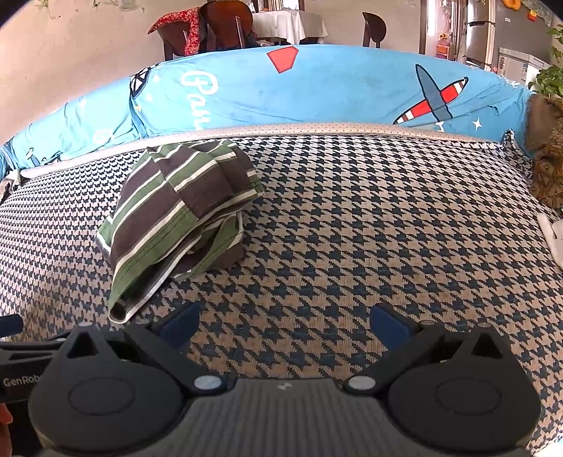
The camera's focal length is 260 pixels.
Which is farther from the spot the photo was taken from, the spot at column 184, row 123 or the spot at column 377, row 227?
spot at column 184, row 123
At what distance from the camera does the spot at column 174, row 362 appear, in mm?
63
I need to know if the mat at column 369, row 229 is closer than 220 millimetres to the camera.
no
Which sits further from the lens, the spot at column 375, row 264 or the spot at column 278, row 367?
spot at column 375, row 264
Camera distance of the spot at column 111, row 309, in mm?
213
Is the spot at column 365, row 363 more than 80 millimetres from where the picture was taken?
yes
